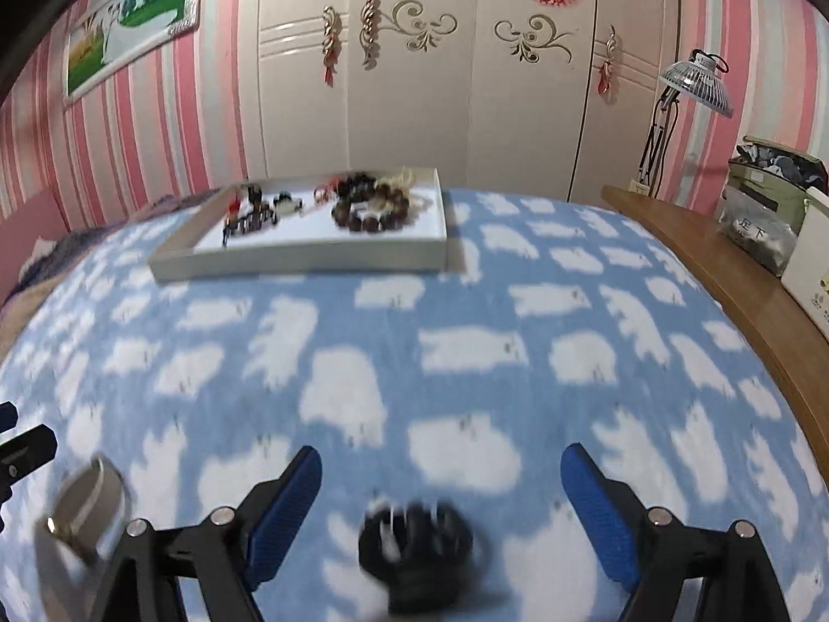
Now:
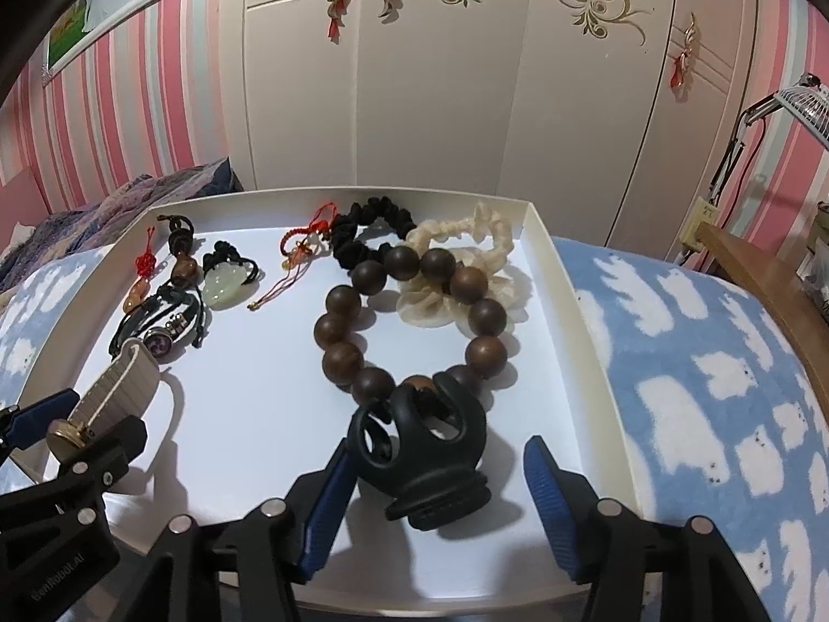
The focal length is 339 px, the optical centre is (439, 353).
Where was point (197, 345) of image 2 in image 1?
[274, 226]
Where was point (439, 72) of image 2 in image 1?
[409, 104]
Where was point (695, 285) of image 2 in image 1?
[554, 203]
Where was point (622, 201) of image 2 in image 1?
[569, 193]
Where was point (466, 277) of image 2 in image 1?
[393, 190]
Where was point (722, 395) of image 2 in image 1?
[546, 235]
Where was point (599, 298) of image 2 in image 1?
[471, 205]
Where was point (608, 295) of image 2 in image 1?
[478, 205]
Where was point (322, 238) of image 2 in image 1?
[333, 192]
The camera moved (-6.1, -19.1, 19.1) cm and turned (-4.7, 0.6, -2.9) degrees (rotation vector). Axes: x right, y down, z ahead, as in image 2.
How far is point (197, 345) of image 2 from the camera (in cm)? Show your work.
Same point in image 1: (274, 226)
Lens distortion: too large to triangulate
Depth ≈ 15.6 cm
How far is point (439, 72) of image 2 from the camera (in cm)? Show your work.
Same point in image 1: (409, 104)
Lens distortion: too large to triangulate
Depth ≈ 62.2 cm
